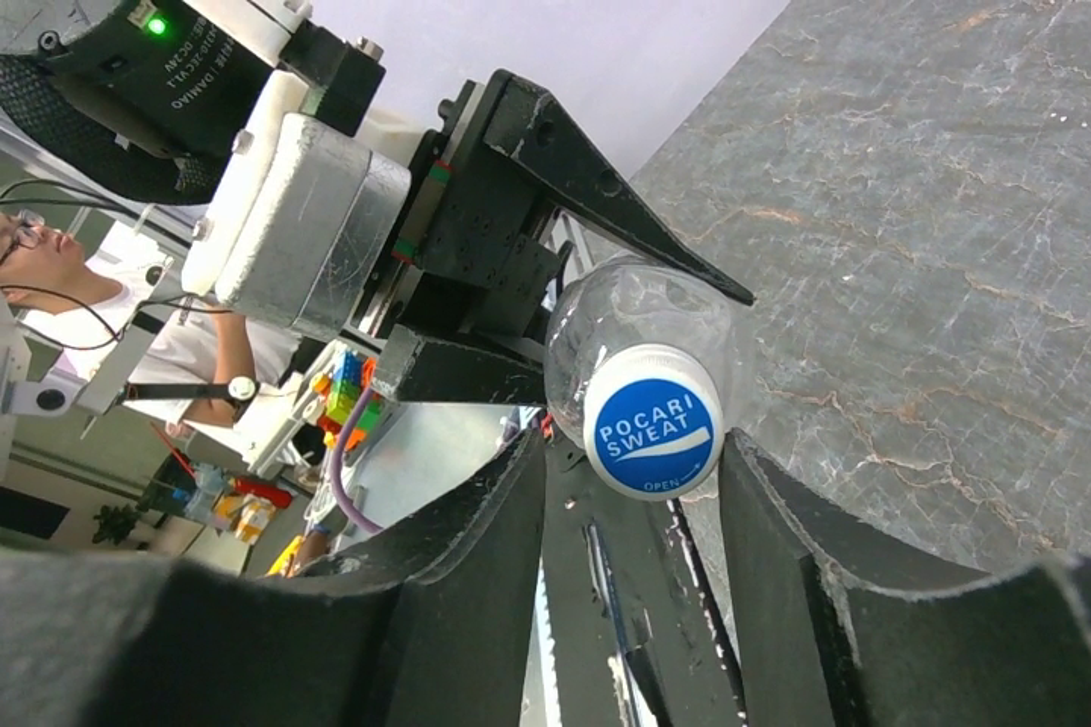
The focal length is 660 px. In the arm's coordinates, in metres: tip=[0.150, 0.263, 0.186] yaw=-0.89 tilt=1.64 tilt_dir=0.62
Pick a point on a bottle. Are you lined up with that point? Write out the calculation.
Bottle: pixel (644, 352)
Going straight down, the gripper lands at: (963, 653)
Offset right in the image ≈ 0.016 m (measured parallel to the ground, though from here the point appears left of the landing spot)
Offset up in the image ≈ 0.008 m
Image right, in the arm's axes = (cos(yaw), sin(yaw)) = (cos(-0.89), sin(-0.89)) = (0.629, -0.777)
Image up, in the arm's axes = (-sin(yaw), cos(yaw)) = (0.777, 0.629)
Move = offset right × image right + offset up × image up = 0.016 × (0.629, -0.777) + 0.008 × (0.777, 0.629) = (0.016, -0.007) m
Goal = tip + move = (0.150, 0.263) + (0.016, -0.007) = (0.166, 0.256) m
Length of the move = √(0.016² + (-0.007)²) = 0.017 m
Lined up (within 0.02 m)? 0.017 < 0.02, so yes
